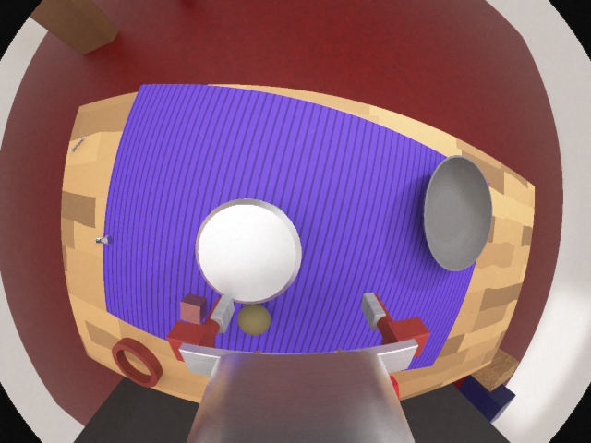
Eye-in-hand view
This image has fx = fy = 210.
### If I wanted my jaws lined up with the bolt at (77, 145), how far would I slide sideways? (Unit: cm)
Around 37.5 cm left.

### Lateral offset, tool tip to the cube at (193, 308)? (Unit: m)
I'd say 0.123 m left.

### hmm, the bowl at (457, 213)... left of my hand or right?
Looks like right.

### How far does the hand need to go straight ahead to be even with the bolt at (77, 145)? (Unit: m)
0.106 m or so.

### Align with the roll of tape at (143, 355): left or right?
From what I can see, left.

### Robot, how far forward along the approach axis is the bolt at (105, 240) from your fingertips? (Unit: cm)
Around 8.2 cm to go.

